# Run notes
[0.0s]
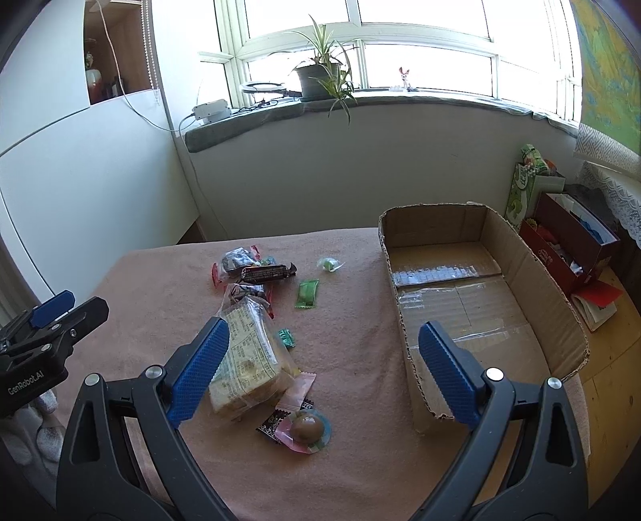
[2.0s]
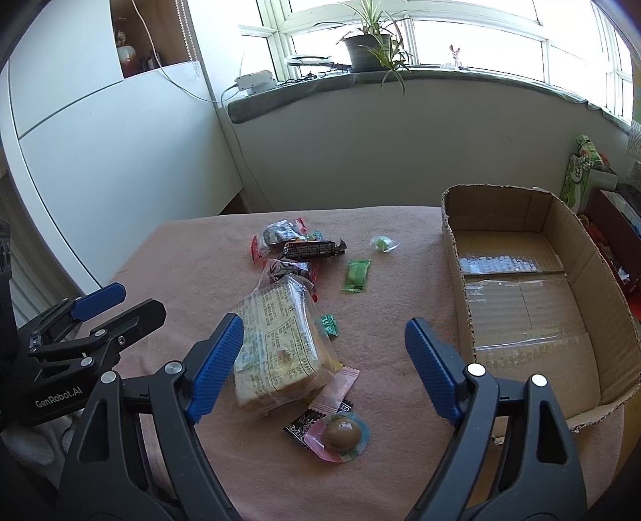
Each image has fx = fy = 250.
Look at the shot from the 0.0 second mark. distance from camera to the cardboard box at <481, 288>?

About 25 centimeters from the camera.

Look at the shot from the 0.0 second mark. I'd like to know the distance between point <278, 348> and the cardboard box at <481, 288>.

I get 24 centimeters.

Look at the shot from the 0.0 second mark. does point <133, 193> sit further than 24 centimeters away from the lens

yes

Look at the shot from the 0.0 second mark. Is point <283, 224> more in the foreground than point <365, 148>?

no

